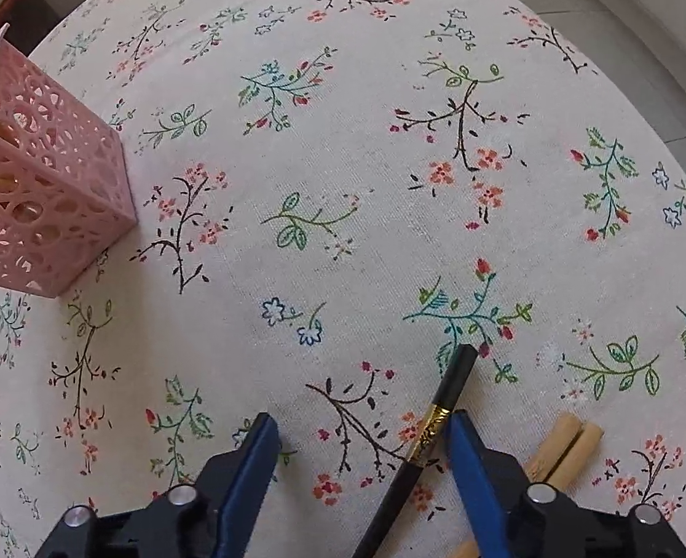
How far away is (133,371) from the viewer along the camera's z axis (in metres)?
0.139

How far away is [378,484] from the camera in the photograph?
0.372 feet

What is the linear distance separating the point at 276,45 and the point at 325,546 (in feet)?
0.739

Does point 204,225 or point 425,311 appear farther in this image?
point 204,225

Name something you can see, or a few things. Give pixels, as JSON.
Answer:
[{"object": "gold band", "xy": [429, 434]}]

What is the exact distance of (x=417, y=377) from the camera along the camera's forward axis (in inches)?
4.73

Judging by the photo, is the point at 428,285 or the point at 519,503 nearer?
the point at 519,503

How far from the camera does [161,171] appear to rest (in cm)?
15.9

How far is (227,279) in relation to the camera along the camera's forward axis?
139mm

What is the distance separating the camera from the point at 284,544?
11.3 cm

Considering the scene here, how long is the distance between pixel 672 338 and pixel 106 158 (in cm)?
25.6

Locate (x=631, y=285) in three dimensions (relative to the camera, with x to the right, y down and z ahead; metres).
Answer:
(0.108, -0.001, 0.113)

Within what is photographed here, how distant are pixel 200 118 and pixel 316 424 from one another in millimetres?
147

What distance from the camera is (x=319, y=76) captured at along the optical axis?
156 mm

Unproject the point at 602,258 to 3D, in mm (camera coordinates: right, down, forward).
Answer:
(96, -11, 118)

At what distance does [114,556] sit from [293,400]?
8.0cm

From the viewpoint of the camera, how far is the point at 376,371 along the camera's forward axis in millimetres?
123

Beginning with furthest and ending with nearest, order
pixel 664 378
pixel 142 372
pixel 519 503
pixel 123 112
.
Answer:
1. pixel 123 112
2. pixel 142 372
3. pixel 664 378
4. pixel 519 503
